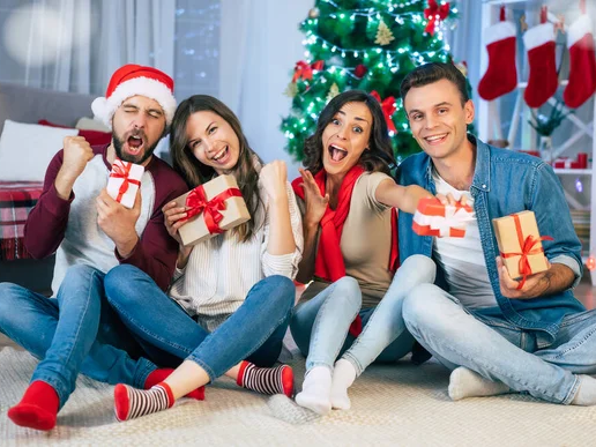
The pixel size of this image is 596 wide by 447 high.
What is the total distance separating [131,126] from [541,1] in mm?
2945

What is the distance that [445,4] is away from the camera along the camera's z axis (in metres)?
3.86

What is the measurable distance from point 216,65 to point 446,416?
382cm

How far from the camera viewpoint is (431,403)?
188 cm

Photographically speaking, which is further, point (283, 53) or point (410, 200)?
point (283, 53)

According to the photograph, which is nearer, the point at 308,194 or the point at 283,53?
the point at 308,194

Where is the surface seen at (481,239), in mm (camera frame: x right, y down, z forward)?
(446, 39, 1999)

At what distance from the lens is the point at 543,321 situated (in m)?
1.94

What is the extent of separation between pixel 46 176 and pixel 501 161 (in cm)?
112

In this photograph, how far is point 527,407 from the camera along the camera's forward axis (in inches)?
71.5

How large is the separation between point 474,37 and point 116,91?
12.4ft

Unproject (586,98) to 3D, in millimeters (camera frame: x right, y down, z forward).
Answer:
(1357, -587, 3860)

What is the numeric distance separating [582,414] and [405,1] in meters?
2.51

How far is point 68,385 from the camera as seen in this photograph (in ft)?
5.39

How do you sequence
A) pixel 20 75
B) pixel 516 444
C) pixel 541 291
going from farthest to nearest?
pixel 20 75, pixel 541 291, pixel 516 444

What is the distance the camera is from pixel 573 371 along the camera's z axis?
6.14 ft

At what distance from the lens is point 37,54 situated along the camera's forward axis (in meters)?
4.74

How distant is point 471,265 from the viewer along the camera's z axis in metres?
2.04

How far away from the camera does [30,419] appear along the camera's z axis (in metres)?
1.53

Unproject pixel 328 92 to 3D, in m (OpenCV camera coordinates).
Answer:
(0.14, -0.61, 3.87)

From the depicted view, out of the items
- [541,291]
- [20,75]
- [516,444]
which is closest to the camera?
[516,444]

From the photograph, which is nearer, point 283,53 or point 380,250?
point 380,250

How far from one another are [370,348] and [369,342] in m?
0.01
